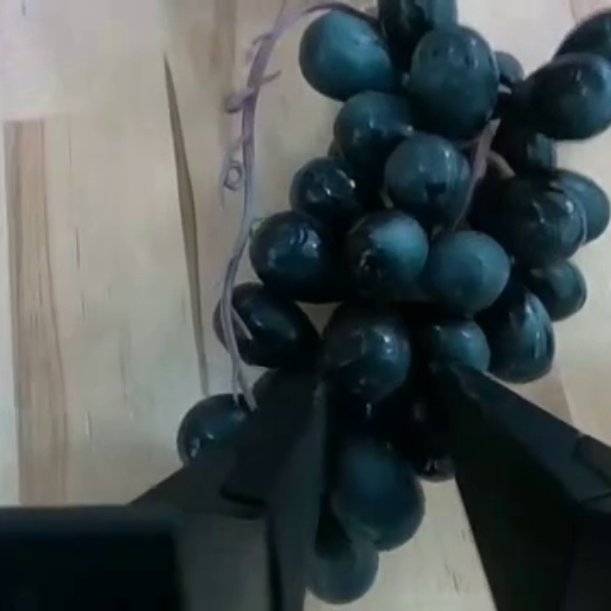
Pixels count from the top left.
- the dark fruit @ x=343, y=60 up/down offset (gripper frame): Up by 62 millimeters
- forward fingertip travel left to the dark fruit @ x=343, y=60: 29 millimeters
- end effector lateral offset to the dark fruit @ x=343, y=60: Left by 10 millimeters
